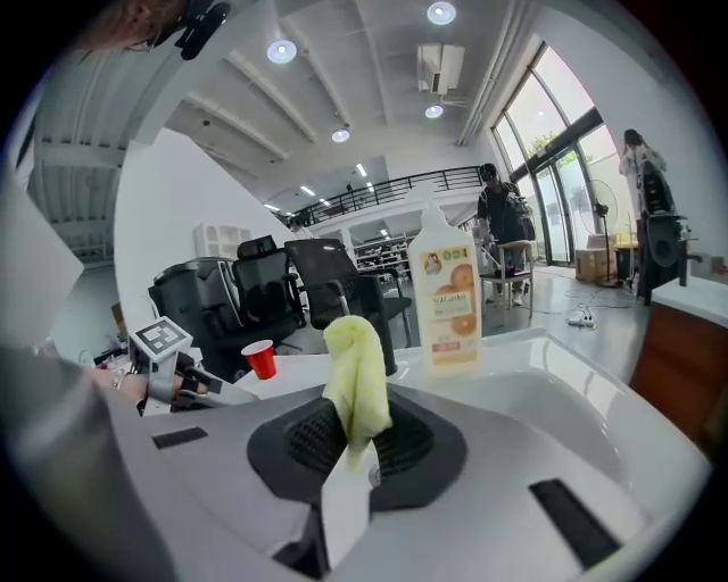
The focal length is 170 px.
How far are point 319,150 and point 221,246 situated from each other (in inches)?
189.61

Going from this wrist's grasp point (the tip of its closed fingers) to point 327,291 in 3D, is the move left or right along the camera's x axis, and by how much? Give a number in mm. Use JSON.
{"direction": "left", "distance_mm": 238}

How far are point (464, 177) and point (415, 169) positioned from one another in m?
1.647

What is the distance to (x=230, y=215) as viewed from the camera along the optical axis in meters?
2.289

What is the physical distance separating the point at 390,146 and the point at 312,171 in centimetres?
277.0

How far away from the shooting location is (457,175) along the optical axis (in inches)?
177.70

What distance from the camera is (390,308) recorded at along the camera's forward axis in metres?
0.918

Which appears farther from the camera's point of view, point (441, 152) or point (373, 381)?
point (441, 152)

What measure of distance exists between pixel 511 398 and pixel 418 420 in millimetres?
223

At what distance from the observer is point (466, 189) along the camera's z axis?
15.005 feet

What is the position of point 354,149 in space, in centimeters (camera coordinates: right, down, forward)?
(-34.8, -490.0, 461.2)

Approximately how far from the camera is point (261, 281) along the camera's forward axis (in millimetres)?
1285

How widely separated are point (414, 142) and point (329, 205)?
12.015 feet

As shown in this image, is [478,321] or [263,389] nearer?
[478,321]

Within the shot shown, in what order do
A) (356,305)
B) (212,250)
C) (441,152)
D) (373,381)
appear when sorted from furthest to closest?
(441,152) > (212,250) > (356,305) > (373,381)

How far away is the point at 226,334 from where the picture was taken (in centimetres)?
98.8

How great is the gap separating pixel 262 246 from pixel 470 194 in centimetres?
621.3

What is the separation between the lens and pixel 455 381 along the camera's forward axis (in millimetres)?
234

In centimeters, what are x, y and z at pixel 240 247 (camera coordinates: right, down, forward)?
(-103.3, -42.1, 121.3)

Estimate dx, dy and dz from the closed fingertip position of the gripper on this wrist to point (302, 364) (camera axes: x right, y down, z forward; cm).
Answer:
(-14.6, 11.0, 28.3)

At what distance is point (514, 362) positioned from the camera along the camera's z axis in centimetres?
22.4

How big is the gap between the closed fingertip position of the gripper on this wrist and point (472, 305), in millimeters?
199

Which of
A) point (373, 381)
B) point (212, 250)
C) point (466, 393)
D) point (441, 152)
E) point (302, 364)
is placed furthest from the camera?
point (441, 152)

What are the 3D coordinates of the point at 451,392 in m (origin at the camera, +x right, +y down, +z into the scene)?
(0.128, 0.141, 0.220)

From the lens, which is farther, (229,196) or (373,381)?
(229,196)

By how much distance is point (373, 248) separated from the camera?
5.974 m

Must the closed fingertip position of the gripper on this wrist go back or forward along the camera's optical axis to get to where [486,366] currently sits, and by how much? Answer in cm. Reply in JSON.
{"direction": "forward", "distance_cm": 13.3}
